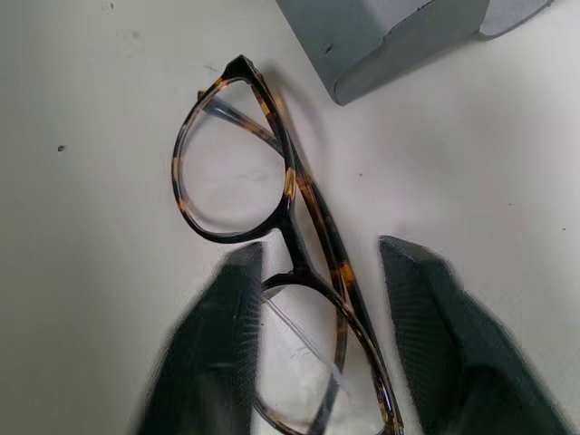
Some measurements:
- What depth does the camera see the point at [174, 336] at? Give it in m. Round it.
- about 0.07 m
- I'd like to know the distance between the point at [381, 83] and the point at [400, 143]. Give it in m. Round it.
- about 0.02 m
- Need the closer of the point at [225, 272] and the point at [185, 215] to the camera.
- the point at [225, 272]
